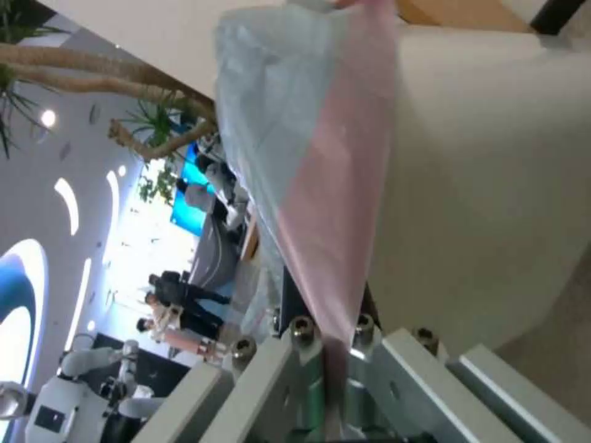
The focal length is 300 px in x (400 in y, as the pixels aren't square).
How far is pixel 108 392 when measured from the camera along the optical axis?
5.524 ft

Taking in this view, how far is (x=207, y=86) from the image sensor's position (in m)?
0.745

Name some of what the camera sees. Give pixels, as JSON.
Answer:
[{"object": "pink band", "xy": [333, 203]}]
